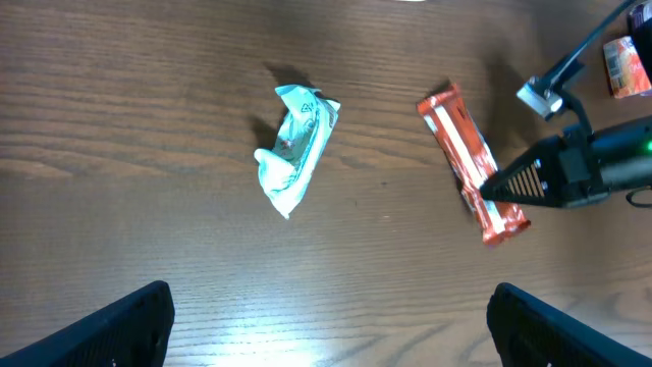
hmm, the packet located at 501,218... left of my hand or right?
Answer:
right
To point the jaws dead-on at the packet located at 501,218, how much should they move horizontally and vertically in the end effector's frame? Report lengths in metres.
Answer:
0.198m to the right, then 0.129m down
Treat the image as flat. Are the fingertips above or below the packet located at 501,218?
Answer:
below
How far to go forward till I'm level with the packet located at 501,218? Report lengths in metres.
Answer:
0.252m
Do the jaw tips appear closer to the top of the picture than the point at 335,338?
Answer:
yes
